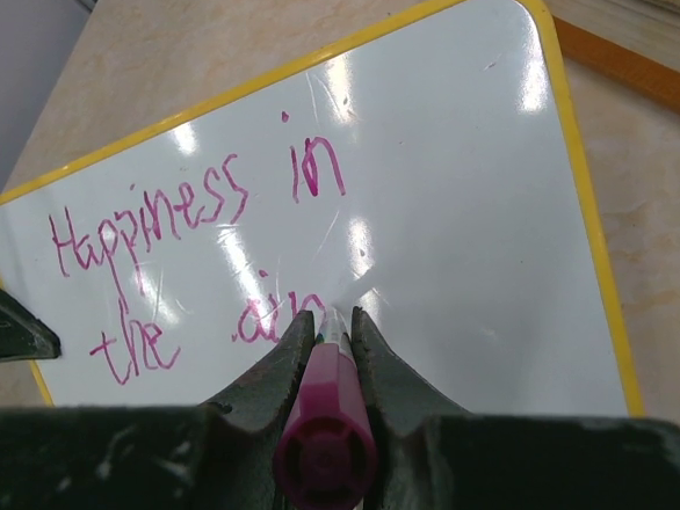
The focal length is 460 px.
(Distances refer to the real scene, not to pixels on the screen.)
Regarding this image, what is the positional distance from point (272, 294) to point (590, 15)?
32.5 centimetres

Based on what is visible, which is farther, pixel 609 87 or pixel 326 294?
pixel 609 87

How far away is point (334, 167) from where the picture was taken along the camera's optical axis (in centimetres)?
20.5

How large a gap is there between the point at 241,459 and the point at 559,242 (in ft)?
0.536

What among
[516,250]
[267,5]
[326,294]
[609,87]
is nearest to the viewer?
[516,250]

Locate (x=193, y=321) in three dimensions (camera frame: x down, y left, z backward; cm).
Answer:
(3.7, 8.2, -25.4)

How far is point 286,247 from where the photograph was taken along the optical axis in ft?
0.732

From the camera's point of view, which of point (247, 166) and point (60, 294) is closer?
point (247, 166)

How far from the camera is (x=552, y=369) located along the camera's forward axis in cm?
18.9

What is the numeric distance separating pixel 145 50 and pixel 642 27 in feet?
1.994

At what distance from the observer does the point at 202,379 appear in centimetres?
26.1

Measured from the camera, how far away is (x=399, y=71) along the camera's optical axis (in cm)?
18.7

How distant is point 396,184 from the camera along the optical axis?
19.7cm

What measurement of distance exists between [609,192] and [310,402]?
11.56 inches

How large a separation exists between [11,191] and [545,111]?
0.302 meters

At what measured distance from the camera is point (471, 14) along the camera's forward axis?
173 millimetres

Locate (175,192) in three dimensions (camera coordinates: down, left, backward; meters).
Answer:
(-0.032, 0.086, -0.239)

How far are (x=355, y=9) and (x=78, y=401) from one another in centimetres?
44.0

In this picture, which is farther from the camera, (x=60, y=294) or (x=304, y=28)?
(x=304, y=28)

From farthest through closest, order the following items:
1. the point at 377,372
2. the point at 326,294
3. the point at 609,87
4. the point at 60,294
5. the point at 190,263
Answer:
the point at 609,87
the point at 60,294
the point at 190,263
the point at 326,294
the point at 377,372

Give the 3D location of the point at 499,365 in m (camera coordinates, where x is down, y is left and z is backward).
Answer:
(0.049, -0.070, -0.197)

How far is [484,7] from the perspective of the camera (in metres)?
0.171

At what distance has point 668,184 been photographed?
281 mm
